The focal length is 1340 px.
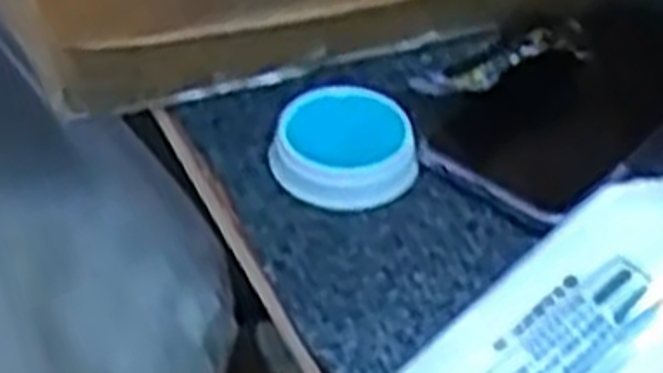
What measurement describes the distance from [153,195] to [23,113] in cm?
10.1

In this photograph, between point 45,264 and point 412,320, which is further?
point 45,264

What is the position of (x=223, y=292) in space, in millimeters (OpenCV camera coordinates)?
(-69, 67, 859)

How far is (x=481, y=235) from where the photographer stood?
544 millimetres

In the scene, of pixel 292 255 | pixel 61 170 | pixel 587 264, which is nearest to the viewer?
pixel 587 264

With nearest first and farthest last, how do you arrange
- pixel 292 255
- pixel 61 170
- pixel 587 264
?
pixel 587 264
pixel 292 255
pixel 61 170

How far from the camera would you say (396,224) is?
54.7 centimetres

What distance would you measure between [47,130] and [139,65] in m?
0.219

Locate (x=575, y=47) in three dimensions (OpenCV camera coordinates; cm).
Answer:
(11.2, -6.4, 60.6)

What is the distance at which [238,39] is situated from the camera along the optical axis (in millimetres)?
582

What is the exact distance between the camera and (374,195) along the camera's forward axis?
1.827 feet

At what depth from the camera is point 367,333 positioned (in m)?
0.508

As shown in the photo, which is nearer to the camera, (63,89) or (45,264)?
(63,89)

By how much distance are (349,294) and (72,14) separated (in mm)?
165

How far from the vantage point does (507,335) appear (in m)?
0.475

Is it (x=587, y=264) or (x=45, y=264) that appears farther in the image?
(x=45, y=264)

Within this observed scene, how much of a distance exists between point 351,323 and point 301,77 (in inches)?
5.73

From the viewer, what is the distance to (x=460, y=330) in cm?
47.6

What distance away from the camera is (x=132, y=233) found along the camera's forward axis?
32.89 inches

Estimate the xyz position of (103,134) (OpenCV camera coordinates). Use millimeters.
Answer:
(-134, -31, 795)

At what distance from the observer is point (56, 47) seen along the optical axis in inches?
22.36

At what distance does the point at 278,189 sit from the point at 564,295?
14.1 cm

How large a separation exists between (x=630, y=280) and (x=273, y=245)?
0.471 ft
